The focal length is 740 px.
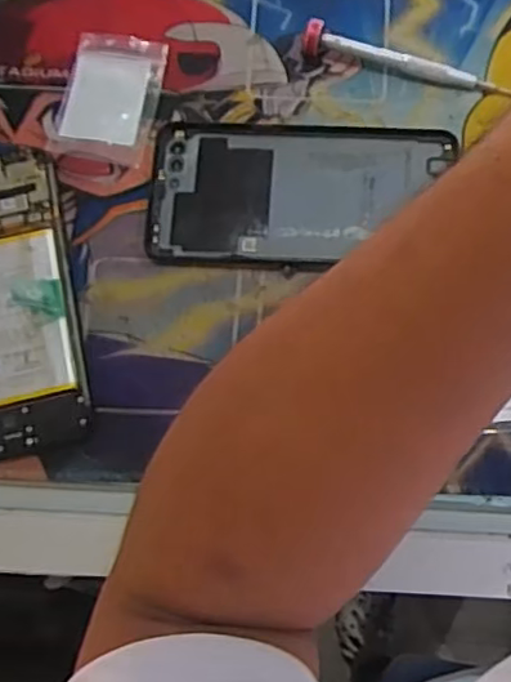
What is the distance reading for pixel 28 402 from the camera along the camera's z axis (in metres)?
0.361

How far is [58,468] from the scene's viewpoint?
1.177 feet

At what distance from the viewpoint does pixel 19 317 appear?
371mm

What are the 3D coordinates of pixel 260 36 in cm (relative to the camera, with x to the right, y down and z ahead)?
(0.5, -16.3, 41.0)

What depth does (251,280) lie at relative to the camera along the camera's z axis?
0.374 meters

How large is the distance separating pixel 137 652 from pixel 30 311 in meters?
0.186

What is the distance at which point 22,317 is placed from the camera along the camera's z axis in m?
0.370

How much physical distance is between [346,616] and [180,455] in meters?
1.113

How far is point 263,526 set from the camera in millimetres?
218

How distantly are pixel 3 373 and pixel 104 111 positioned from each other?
0.144 metres

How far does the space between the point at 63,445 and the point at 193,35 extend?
0.738ft

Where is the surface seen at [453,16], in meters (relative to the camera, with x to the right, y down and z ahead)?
(0.109, -0.178, 0.399)

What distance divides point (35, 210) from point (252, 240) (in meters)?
0.106

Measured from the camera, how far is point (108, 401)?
372 millimetres

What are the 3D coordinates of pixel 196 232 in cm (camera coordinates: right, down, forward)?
(-2.7, -5.4, 38.4)

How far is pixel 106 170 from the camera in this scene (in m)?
0.398

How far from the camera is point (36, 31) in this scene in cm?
42.4
